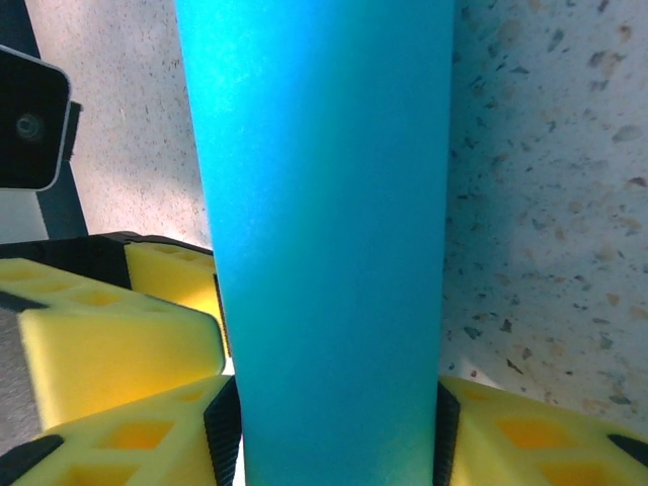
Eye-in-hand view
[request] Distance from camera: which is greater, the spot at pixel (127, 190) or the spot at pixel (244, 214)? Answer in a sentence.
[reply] In this photo, of the spot at pixel (127, 190) and the spot at pixel (244, 214), the more distant one is the spot at pixel (127, 190).
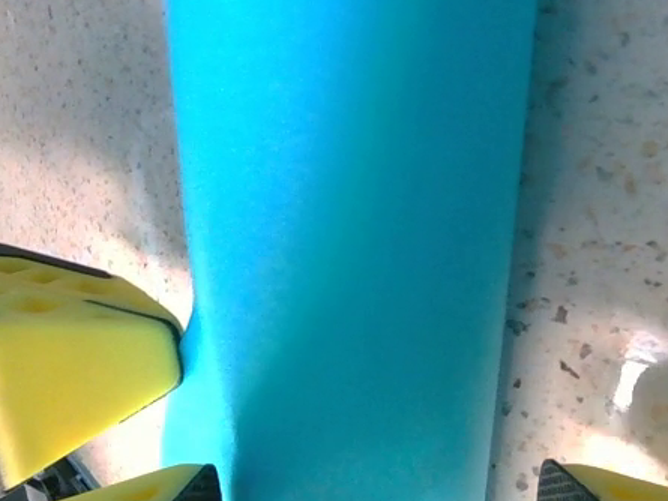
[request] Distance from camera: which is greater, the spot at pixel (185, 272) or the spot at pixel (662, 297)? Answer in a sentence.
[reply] In this photo, of the spot at pixel (185, 272) and the spot at pixel (662, 297), the more distant one is the spot at pixel (185, 272).
